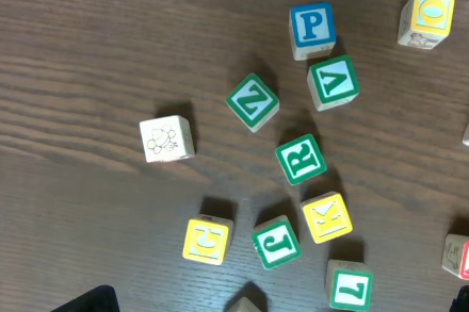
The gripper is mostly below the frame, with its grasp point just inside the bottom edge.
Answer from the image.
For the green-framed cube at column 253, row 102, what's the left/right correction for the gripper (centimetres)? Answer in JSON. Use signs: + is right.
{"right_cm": -2.1}
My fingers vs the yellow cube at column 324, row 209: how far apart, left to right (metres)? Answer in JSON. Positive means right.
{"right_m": 0.031}
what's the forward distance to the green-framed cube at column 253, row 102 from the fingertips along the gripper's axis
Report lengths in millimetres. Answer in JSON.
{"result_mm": 182}
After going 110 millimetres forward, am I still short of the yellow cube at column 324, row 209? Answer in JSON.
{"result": true}
